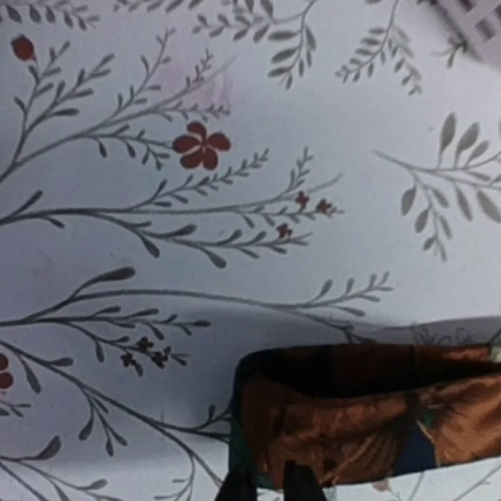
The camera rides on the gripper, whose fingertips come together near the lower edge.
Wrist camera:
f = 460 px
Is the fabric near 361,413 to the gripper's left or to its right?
I'm going with right.
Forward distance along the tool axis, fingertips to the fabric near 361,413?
The fabric near 361,413 is 1.5 cm ahead.
